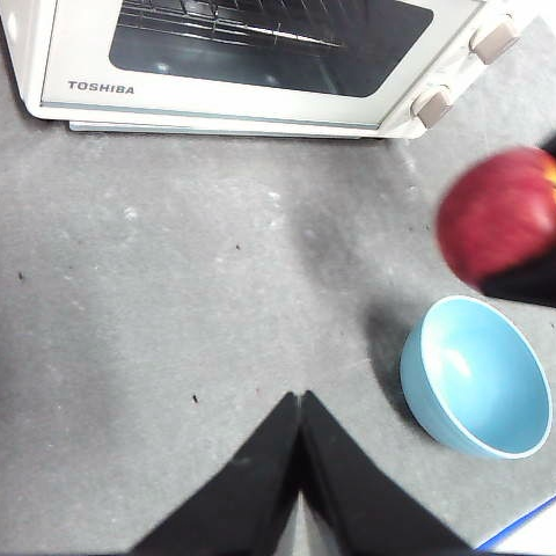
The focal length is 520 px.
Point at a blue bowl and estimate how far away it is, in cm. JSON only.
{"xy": [476, 377], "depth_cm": 43.1}
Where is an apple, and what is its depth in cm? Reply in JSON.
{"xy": [507, 213], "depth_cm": 25.5}
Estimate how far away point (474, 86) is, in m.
0.735
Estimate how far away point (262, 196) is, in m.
0.436
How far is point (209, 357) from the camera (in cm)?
34.2
